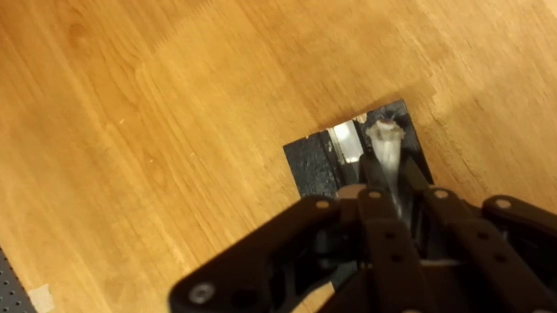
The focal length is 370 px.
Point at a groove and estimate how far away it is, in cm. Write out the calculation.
Position in the image: (349, 143)
Endpoints: (339, 124), (353, 162)
Size in pixels = sqrt((353 - 339)^2 + (162 - 124)^2) = 40 px
True size ≈ 2.1 cm
Distance = focal length * true size / size in pixels = 370 * 2.1 / 40 = 19.4 cm
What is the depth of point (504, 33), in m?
0.221
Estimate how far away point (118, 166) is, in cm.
29.3
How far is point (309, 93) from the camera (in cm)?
25.2
